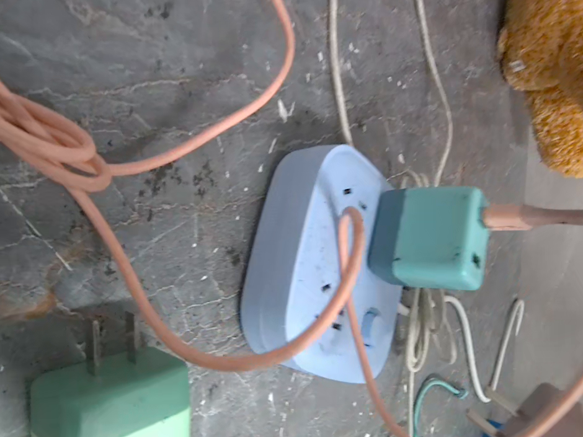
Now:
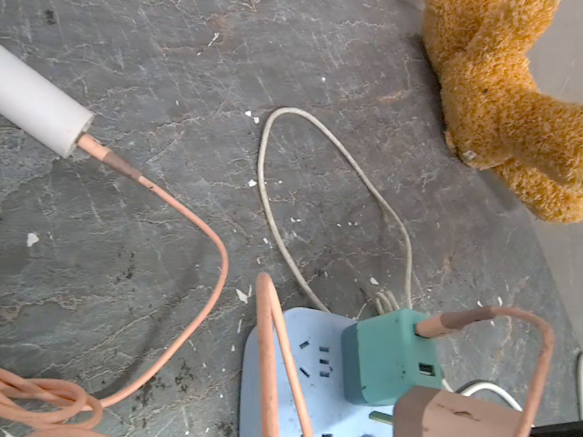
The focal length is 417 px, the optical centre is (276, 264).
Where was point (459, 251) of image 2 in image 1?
[471, 164]
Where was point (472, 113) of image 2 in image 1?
[543, 17]
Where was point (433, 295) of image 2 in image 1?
hidden
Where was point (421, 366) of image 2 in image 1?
[473, 256]
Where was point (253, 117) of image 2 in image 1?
out of view
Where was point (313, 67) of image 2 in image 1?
out of view
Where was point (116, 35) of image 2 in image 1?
out of view
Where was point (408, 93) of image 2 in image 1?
out of view
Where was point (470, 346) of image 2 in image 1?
hidden
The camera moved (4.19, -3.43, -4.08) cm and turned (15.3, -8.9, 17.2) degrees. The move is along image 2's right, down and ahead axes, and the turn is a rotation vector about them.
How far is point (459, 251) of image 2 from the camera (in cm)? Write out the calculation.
In image 1: (471, 164)
Lens distortion: small, but non-square pixels can throw off triangulation
Depth by eye ≈ 42.6 cm
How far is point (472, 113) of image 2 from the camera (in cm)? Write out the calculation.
In image 1: (543, 17)
Lens distortion: small, but non-square pixels can throw off triangulation
Depth by eye ≈ 44.8 cm
